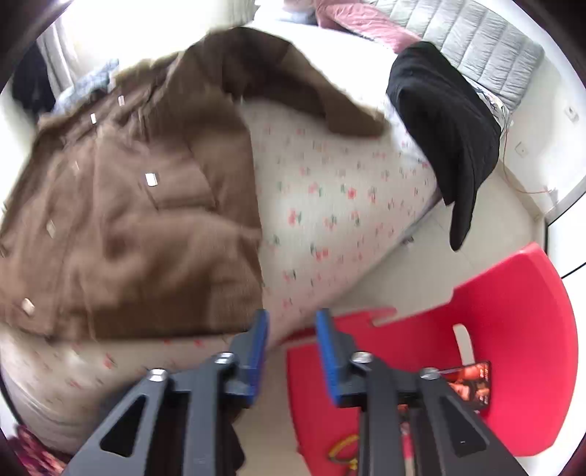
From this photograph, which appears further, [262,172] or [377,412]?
[262,172]

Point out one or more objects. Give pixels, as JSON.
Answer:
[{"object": "black garment", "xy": [446, 121]}, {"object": "bed", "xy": [329, 204]}, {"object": "red plastic chair", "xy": [494, 329]}, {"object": "jacket", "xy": [128, 219]}]

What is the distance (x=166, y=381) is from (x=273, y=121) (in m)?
0.263

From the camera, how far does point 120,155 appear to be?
16.8cm

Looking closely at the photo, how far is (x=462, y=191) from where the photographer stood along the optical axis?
0.268 meters

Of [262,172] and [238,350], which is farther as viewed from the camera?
[262,172]

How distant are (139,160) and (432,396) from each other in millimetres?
263

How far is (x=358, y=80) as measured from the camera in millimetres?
338

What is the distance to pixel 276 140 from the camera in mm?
214

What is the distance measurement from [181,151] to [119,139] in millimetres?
108

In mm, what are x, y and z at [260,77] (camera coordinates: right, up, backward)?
(-49, 252, -247)

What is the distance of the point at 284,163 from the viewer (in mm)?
199

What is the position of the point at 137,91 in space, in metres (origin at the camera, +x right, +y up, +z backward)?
(-0.236, 0.244, -0.208)

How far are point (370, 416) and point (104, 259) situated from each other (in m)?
0.172

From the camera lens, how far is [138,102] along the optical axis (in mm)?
199

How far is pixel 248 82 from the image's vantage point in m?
0.245

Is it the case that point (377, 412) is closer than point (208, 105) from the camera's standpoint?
Yes

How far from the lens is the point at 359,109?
0.804 feet
